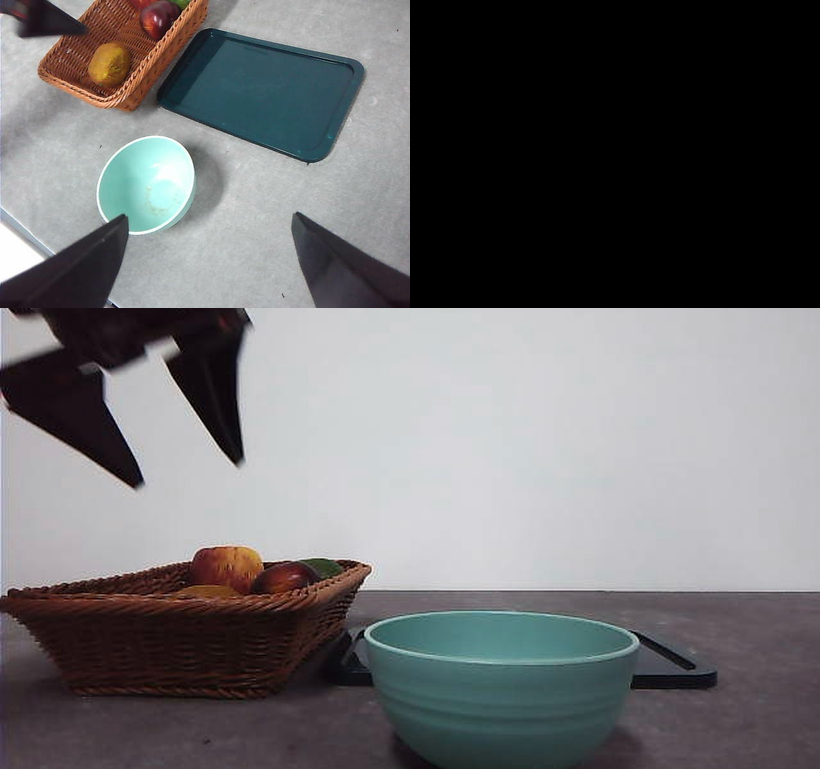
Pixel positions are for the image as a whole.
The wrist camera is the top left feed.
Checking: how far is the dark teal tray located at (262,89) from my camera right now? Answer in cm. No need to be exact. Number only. 41
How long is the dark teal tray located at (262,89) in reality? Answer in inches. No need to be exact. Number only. 11
